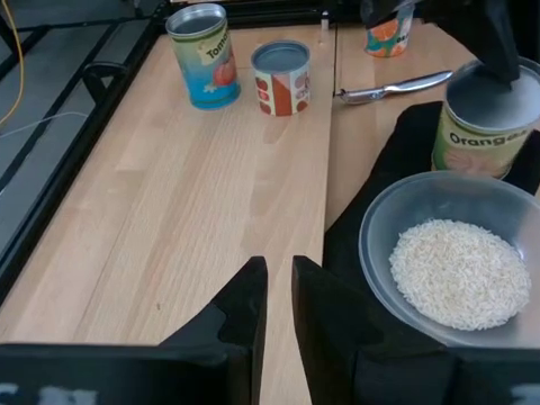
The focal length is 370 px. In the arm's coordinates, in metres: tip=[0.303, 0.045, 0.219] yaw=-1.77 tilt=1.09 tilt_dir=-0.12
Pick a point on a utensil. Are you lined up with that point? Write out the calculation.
Utensil: pixel (392, 88)
Where the gripper would land if lowered straight down: below the picture
Gap right in the picture ≈ 0.159 m
Gap up in the picture ≈ 0.374 m
Picture right, in the arm's axes = (cos(yaw), sin(yaw)) = (cos(-1.77), sin(-1.77)) = (-0.198, -0.980)
Picture up, in the arm's axes = (-sin(yaw), cos(yaw)) = (0.980, -0.198)
Move = gap right × picture right + gap up × picture up = 0.159 × (-0.198, -0.980) + 0.374 × (0.980, -0.198) = (0.335, -0.230) m
Target = tip + move = (0.303, 0.045) + (0.335, -0.230) = (0.638, -0.185) m
Length of the move = √(0.335² + (-0.230)²) = 0.406 m
Lined up (within 0.02 m)? 0.406 ≥ 0.02, so no
